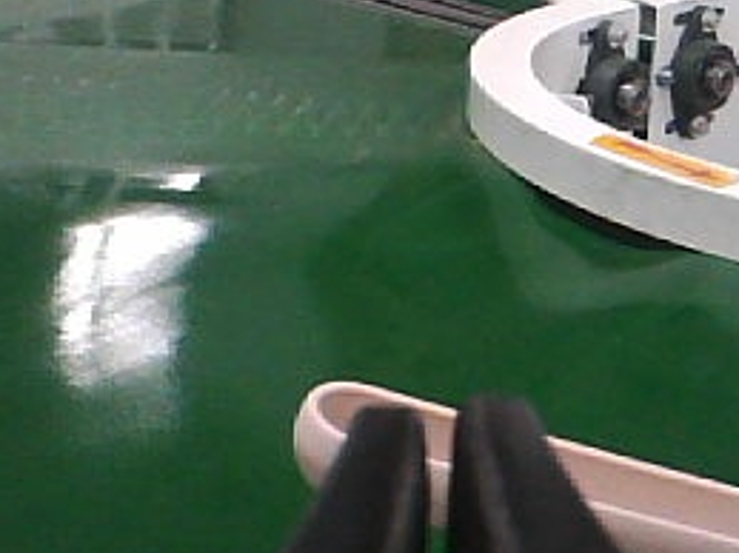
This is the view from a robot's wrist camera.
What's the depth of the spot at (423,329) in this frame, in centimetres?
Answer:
The depth is 58.9 centimetres.
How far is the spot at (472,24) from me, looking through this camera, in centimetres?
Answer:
Roughly 114.8 centimetres from the viewpoint.
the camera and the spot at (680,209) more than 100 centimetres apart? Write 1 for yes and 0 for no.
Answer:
0
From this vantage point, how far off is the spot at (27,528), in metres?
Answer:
Depth: 0.453 metres.
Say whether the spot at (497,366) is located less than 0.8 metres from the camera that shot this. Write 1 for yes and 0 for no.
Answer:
1
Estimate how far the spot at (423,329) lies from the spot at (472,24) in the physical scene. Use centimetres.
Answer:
Close to 60.8 centimetres.
